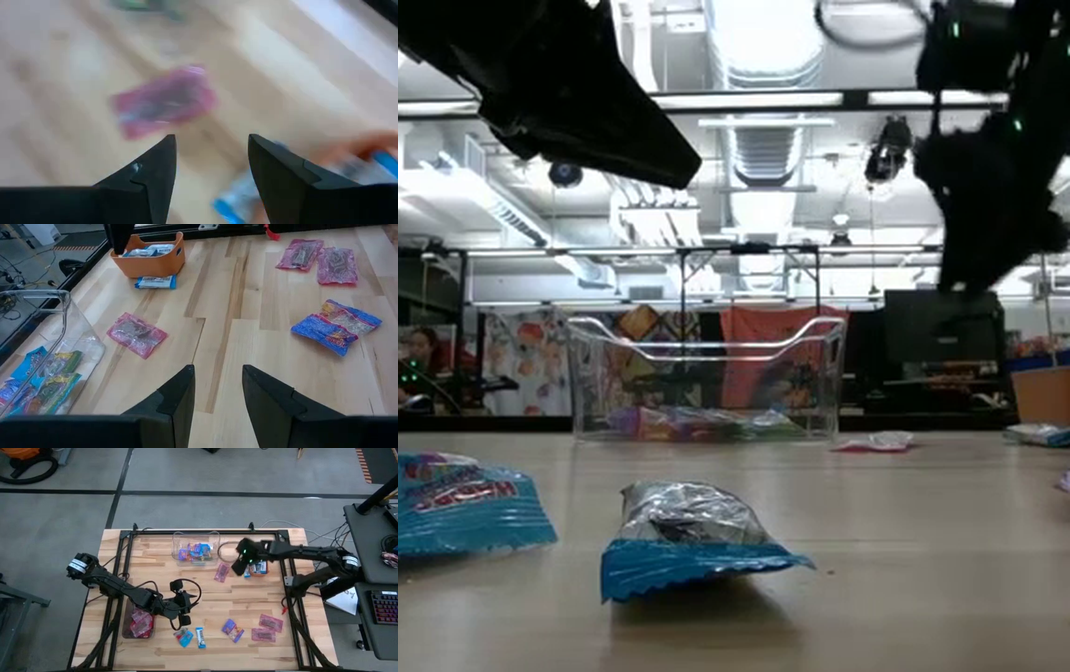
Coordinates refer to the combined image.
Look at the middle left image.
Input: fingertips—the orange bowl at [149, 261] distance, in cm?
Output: 35.7 cm in a straight line.
